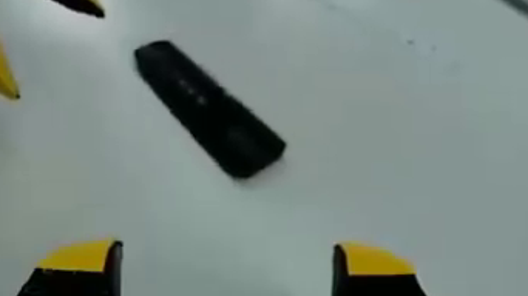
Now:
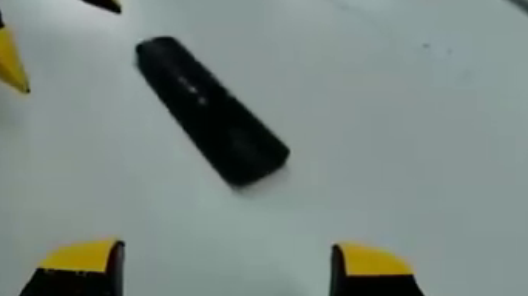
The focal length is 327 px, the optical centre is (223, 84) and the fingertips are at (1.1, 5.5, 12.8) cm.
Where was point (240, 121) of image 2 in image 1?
[238, 118]
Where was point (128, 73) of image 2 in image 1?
[127, 77]
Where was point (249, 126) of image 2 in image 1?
[247, 122]
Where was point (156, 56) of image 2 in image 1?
[154, 60]
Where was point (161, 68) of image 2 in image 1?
[160, 71]
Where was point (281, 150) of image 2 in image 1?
[278, 144]
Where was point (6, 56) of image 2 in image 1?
out of view
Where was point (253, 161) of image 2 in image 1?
[252, 154]
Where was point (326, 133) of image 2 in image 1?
[319, 128]
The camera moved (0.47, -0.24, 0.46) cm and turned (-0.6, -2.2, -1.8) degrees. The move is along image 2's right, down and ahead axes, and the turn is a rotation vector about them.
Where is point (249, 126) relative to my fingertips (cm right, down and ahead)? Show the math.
In image 1: (247, 122)
Lens distortion: small
With the camera's turn undone = (247, 122) rotated by (0.6, 2.2, 1.8) degrees = (258, 120)
Parallax in x = 258 - 249 = 9 px, too small to triangulate
Depth by eye ≈ 20.2 cm
Right of the camera = (x - centre x) * depth / focal length = (249 - 223) * 20.2 / 327 = 1.6 cm
Down from the camera = (y - centre y) * depth / focal length = (126 - 84) * 20.2 / 327 = 2.6 cm
Offset = (right, down, depth) - fingertips = (1.6, 2.6, 20.2) - (1.1, 5.5, 12.8) = (0.5, -2.9, 7.4) cm
Between the fingers? no
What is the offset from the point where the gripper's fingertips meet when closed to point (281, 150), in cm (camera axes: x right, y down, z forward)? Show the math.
In image 1: (278, 144)
Lens distortion: small
With the camera's turn undone = (278, 144) rotated by (0.6, 2.2, 1.8) degrees = (289, 143)
Parallax in x = 289 - 281 = 8 px, too small to triangulate
Depth by eye ≈ 18.8 cm
Right of the camera = (x - centre x) * depth / focal length = (281 - 223) * 18.8 / 327 = 3.3 cm
Down from the camera = (y - centre y) * depth / focal length = (150 - 84) * 18.8 / 327 = 3.8 cm
Offset = (right, down, depth) - fingertips = (3.3, 3.8, 18.8) - (1.1, 5.5, 12.8) = (2.2, -1.7, 6.0) cm
Between the fingers? no
